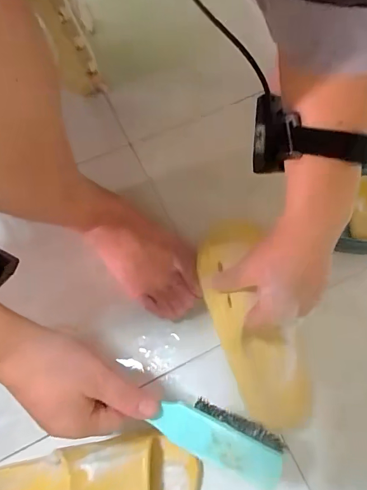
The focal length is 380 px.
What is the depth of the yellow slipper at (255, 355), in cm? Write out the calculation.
Opposite edges: (221, 222), (286, 431)
Real span across the line of sight ≈ 22.7 cm
Apparent span = √((286 − 221)² + (431 − 222)²) = 219 px
Depth = focal length × real span ÷ apparent span = 380 × 22.7 ÷ 219 = 39.4 cm
